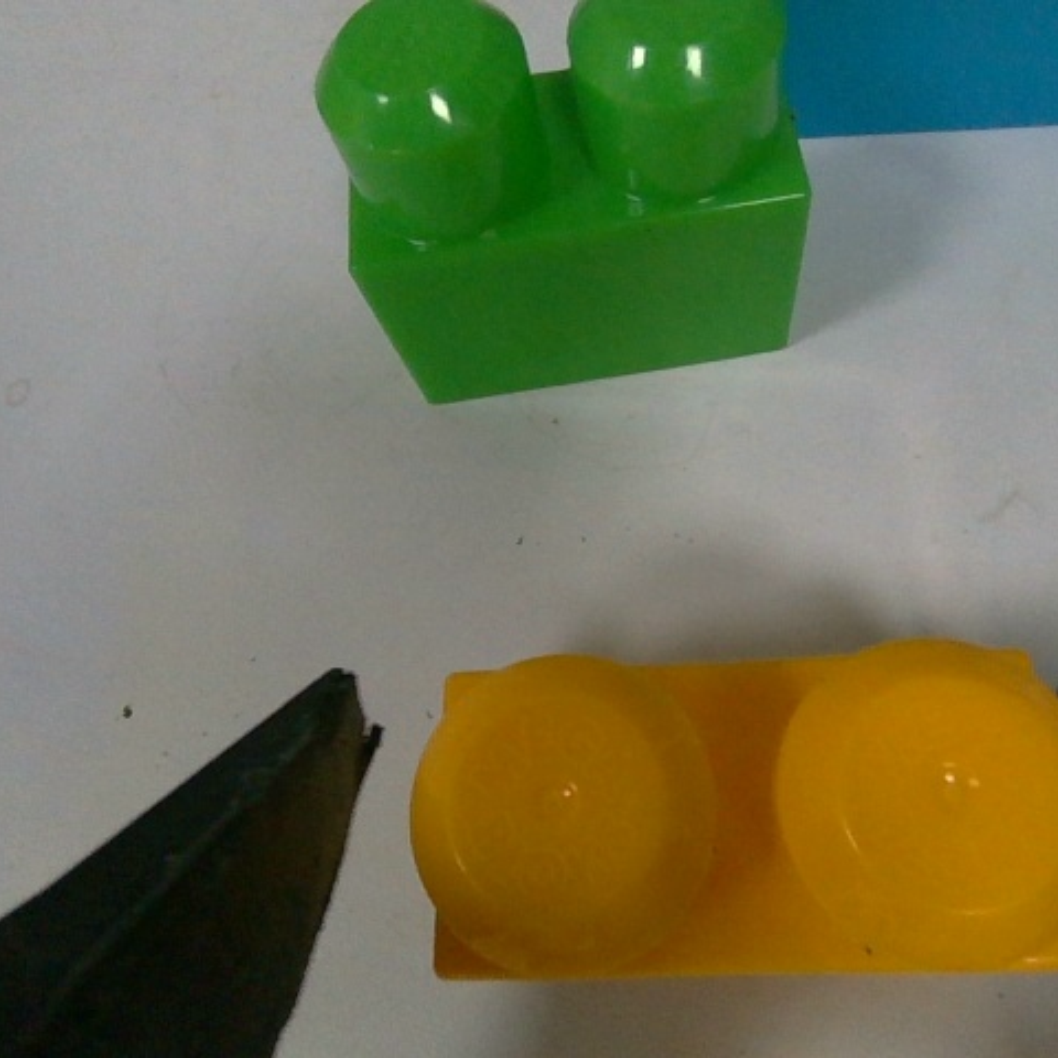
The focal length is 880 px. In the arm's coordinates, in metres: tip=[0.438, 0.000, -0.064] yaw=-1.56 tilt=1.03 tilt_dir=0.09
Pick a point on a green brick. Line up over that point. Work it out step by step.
Green brick: at (576, 212)
Going straight down, the gripper lands at: (698, 702)
Error right in the picture ≈ -0.013 m
Error up in the picture ≈ 0.059 m
Picture right, in the arm's axes = (cos(yaw), sin(yaw)) = (cos(-1.56), sin(-1.56)) = (0.011, -1.000)
Picture up, in the arm's axes = (-sin(yaw), cos(yaw)) = (1.000, 0.011)
Move = error right × picture right + error up × picture up = -0.013 × (0.011, -1.000) + 0.059 × (1.000, 0.011) = (0.059, 0.014) m
New position = tip + move = (0.438, 0.000) + (0.059, 0.014) = (0.497, 0.014) m
Distance to move = √(0.059² + 0.014²) = 0.061 m
Lined up before the move (within 0.02 m)? 0.061 ≥ 0.02, so no
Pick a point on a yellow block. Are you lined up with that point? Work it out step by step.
Yellow block: at (757, 816)
Going straight down, the gripper lands at: (698, 702)
Error right in the picture ≈ 0.005 m
Error up in the picture ≈ -0.016 m
Picture right, in the arm's axes = (cos(yaw), sin(yaw)) = (cos(-1.56), sin(-1.56)) = (0.011, -1.000)
Picture up, in the arm's axes = (-sin(yaw), cos(yaw)) = (1.000, 0.011)
Move = error right × picture right + error up × picture up = 0.005 × (0.011, -1.000) + (-0.016) × (1.000, 0.011) = (-0.016, -0.005) m
New position = tip + move = (0.438, 0.000) + (-0.016, -0.005) = (0.422, -0.005) m
Distance to move = √((-0.016)² + (-0.005)²) = 0.017 m
Lined up (within 0.02 m)? 0.017 < 0.02, so yes
